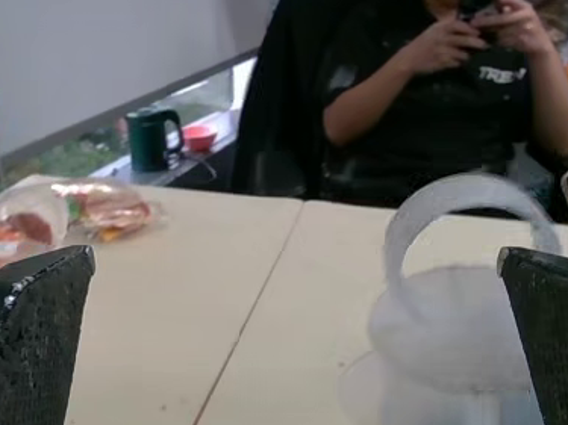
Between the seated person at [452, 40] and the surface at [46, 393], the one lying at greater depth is the seated person at [452, 40].
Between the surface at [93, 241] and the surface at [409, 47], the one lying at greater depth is the surface at [409, 47].
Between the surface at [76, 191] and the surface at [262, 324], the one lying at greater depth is the surface at [76, 191].
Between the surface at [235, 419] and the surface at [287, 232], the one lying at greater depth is the surface at [287, 232].
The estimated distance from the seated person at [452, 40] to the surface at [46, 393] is 110 cm.
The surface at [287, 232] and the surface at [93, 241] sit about 20 cm from each other.
